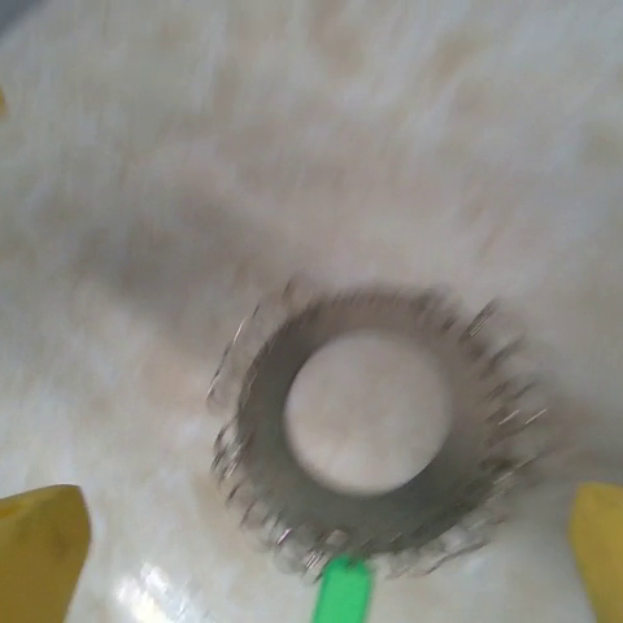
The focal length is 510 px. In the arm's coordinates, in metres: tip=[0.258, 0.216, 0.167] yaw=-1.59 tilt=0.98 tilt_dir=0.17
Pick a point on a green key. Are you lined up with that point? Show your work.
Green key: at (345, 589)
Going straight down, the gripper lands at: (424, 558)
Offset right in the image ≈ -0.036 m
Offset up in the image ≈ -0.012 m
Image right, in the arm's axes = (cos(yaw), sin(yaw)) = (cos(-1.59), sin(-1.59)) = (-0.019, -1.000)
Image up, in the arm's axes = (-sin(yaw), cos(yaw)) = (1.000, -0.019)
Move = offset right × image right + offset up × image up = -0.036 × (-0.019, -1.000) + (-0.012) × (1.000, -0.019) = (-0.011, 0.036) m
Goal = tip + move = (0.258, 0.216) + (-0.011, 0.036) = (0.247, 0.252) m
Length of the move = √((-0.011)² + 0.036²) = 0.038 m
Lined up (within 0.02 m)? 0.038 ≥ 0.02, so no
